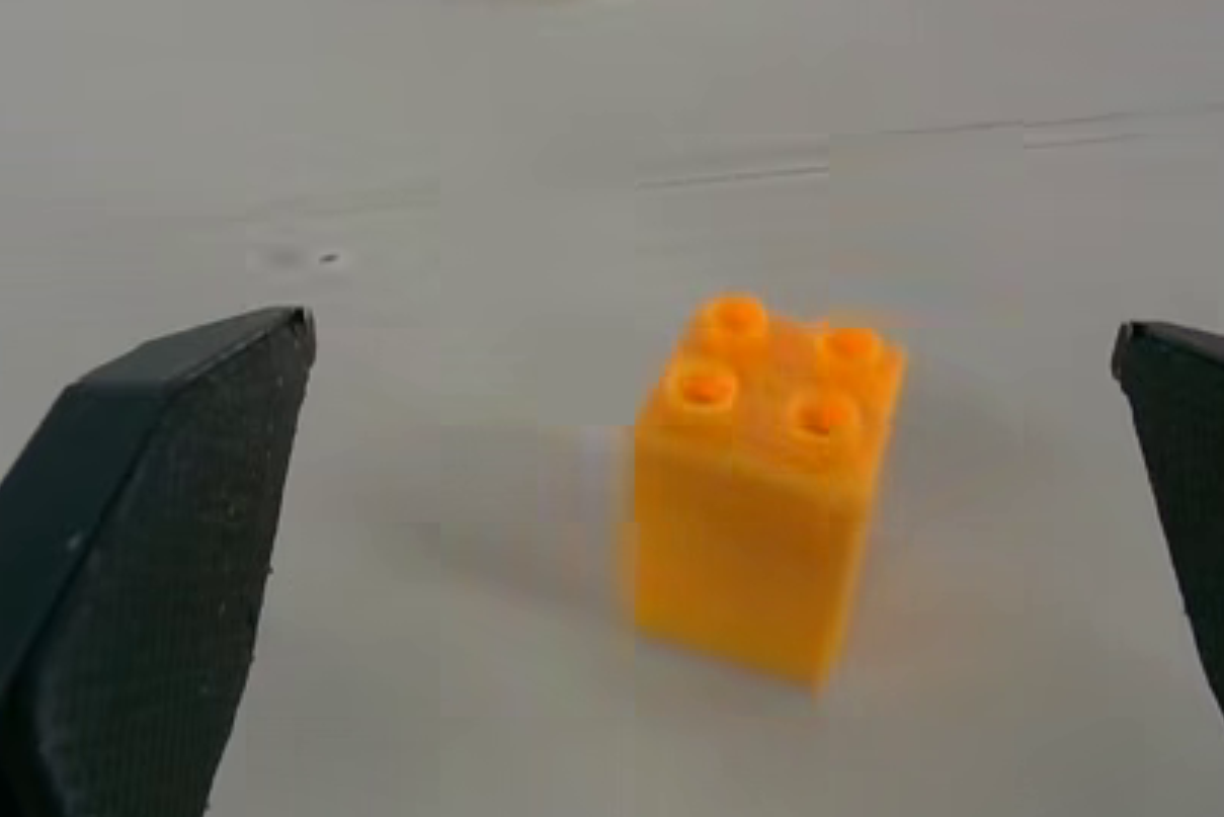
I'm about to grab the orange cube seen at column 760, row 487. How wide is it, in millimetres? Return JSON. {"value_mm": 32}
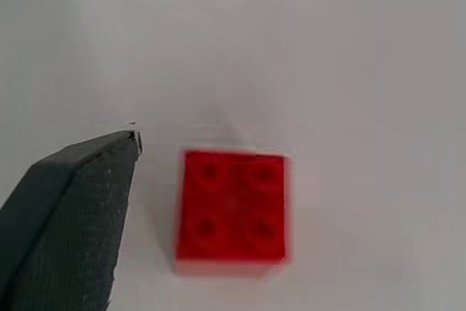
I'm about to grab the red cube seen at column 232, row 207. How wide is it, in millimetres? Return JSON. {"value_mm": 31}
